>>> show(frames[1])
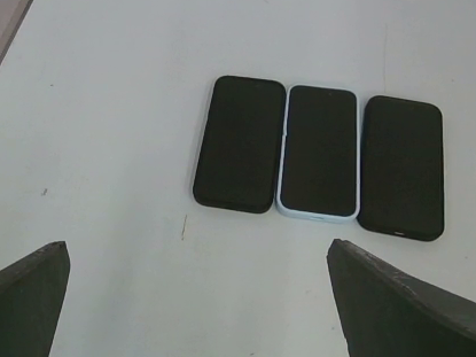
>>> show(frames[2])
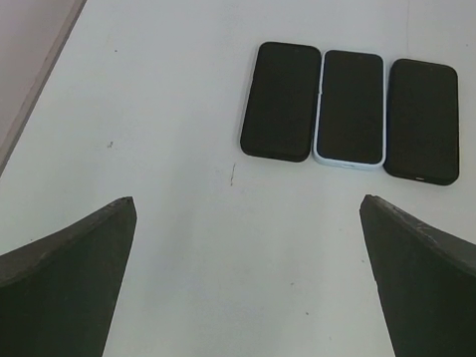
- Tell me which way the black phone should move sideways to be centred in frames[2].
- left
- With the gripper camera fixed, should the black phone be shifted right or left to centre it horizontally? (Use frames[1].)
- left
